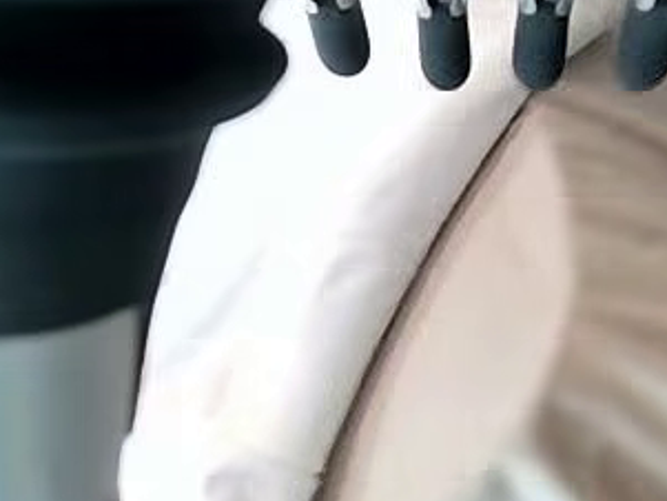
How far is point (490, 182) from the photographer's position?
1.398ft

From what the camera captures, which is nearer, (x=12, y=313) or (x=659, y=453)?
(x=12, y=313)

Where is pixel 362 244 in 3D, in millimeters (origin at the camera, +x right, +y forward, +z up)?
(18, 426, 4)

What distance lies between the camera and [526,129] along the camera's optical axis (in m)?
0.43

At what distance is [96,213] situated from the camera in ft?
0.20

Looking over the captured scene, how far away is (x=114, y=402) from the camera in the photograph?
0.225ft

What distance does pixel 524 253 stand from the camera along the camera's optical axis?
1.236ft

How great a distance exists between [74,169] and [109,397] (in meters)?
0.02

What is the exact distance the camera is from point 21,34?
0.178 feet

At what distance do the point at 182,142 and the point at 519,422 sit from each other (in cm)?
29.3

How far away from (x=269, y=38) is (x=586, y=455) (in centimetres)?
30.9

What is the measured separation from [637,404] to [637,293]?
0.209 ft

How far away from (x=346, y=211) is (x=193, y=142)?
0.38 metres

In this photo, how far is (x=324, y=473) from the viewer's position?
0.41m

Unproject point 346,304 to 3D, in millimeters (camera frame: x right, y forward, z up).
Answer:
(9, 415, -31)

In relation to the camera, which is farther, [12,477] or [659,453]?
[659,453]

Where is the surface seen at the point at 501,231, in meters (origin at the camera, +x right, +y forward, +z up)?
(0.098, 0.397, 0.011)

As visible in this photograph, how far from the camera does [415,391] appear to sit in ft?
1.26

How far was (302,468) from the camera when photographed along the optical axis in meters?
0.41

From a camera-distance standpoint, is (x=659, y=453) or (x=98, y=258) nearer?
(x=98, y=258)
